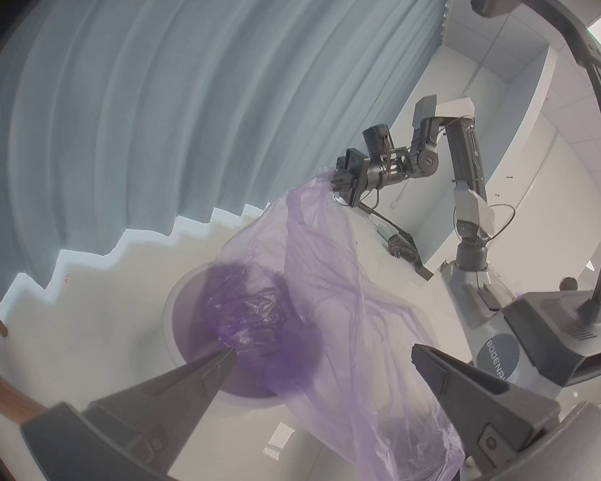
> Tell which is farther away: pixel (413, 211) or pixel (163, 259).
pixel (413, 211)
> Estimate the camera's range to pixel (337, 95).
888 mm
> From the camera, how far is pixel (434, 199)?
2031 mm
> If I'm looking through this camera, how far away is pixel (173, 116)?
387 mm
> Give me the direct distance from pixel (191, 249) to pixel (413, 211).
2491 mm
